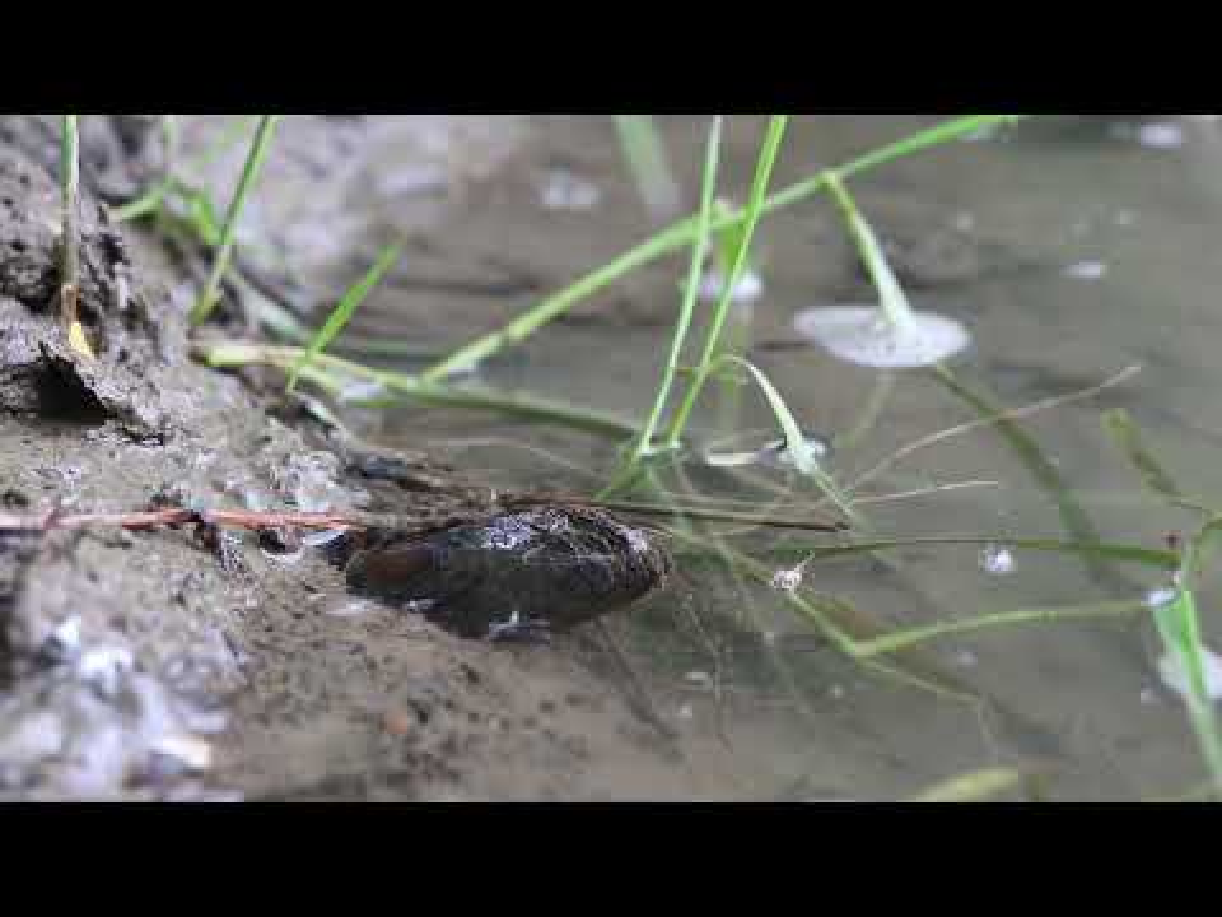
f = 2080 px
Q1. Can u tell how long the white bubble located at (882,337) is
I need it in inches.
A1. Roughly 1.8 in.

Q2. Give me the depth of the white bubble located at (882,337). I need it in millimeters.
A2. Roughly 556 mm.

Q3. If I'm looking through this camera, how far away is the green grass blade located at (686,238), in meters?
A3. Roughly 0.535 m.

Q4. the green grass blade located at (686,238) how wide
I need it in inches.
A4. Roughly 0.2 in.

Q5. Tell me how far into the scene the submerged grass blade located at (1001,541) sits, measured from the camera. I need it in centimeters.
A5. Roughly 43.6 cm.

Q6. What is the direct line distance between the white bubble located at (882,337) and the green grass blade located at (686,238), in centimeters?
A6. Roughly 6.2 cm.

